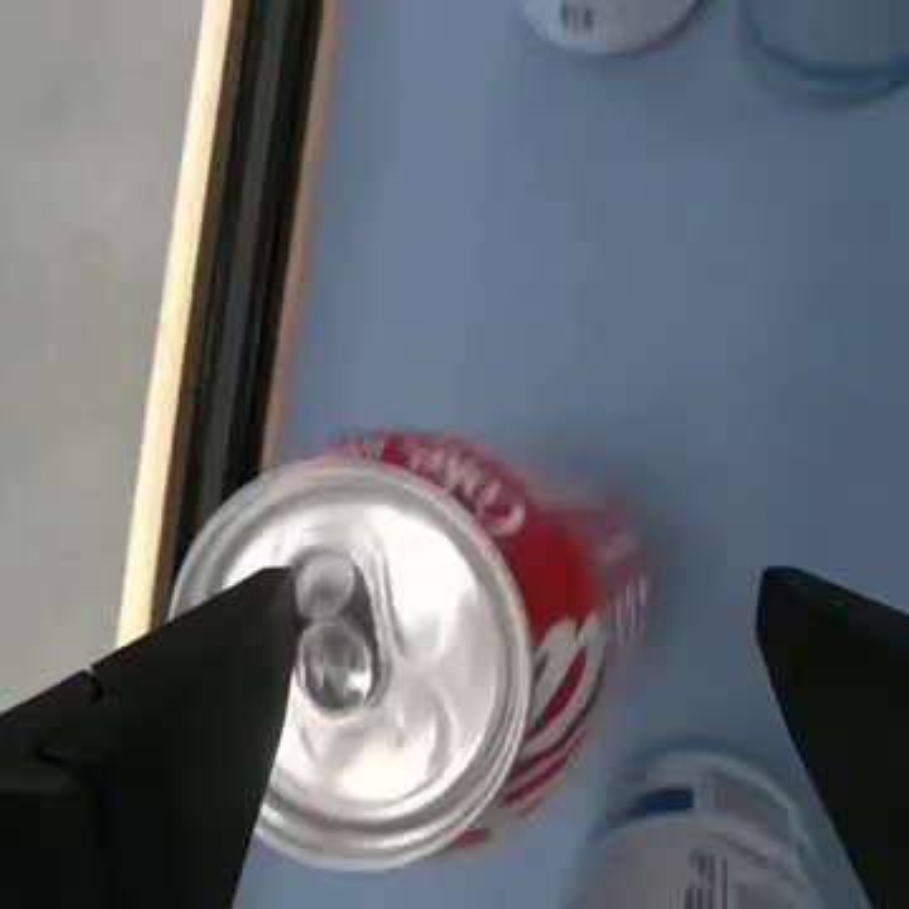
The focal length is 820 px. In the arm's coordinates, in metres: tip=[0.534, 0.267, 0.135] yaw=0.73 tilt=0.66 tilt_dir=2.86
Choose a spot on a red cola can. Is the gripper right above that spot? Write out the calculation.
Red cola can: at (392, 642)
Where the gripper would land: (526, 600)
Offset right in the picture ≈ -0.010 m
Offset up in the picture ≈ -0.006 m
Picture right, in the arm's axes = (cos(yaw), sin(yaw)) = (cos(0.73), sin(0.73)) = (0.745, 0.667)
Picture up, in the arm's axes = (-sin(yaw), cos(yaw)) = (-0.667, 0.745)
Move = offset right × picture right + offset up × picture up = -0.010 × (0.745, 0.667) + (-0.006) × (-0.667, 0.745) = (-0.003, -0.011) m
Goal = tip + move = (0.534, 0.267) + (-0.003, -0.011) = (0.531, 0.256) m
Distance to move = √((-0.003)² + (-0.011)²) = 0.011 m
Lined up (within 0.02 m)? 0.011 < 0.02, so yes
